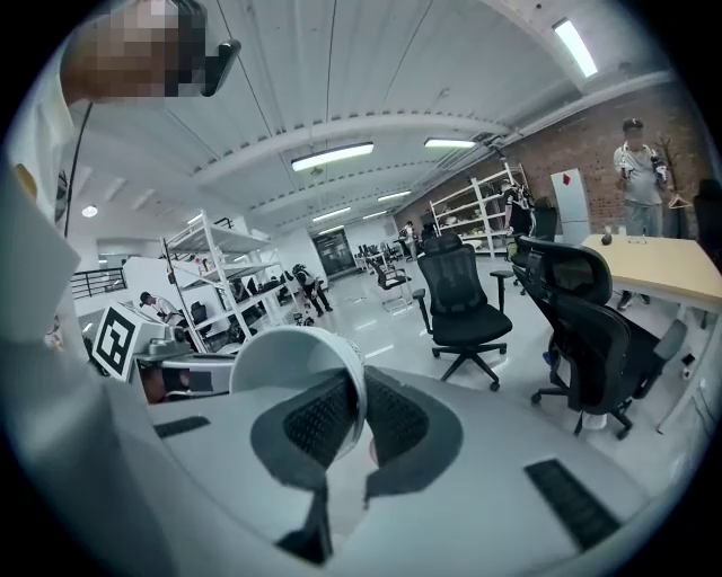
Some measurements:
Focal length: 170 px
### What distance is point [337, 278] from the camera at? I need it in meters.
5.505m.

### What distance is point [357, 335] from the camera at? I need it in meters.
2.435m.

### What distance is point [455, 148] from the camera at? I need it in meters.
3.152m.

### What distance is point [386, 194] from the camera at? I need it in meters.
5.186m.

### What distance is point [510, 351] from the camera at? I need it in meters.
1.111m.

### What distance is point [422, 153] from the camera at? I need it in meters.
3.396m.

